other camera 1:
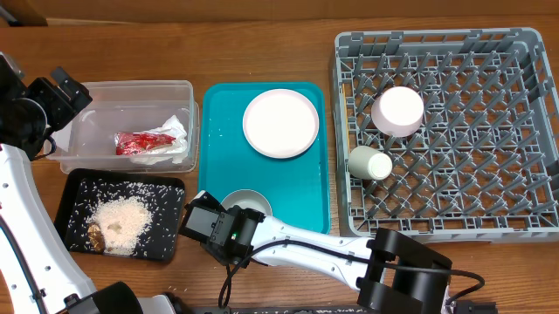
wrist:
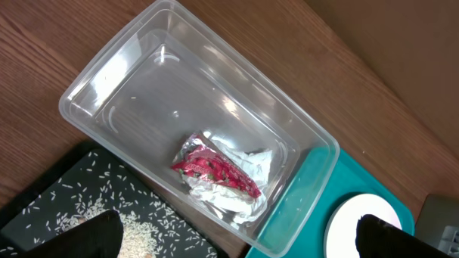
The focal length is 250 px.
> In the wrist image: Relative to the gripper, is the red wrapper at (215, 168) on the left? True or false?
True.
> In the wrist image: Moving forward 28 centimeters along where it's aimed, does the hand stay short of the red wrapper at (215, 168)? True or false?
False.
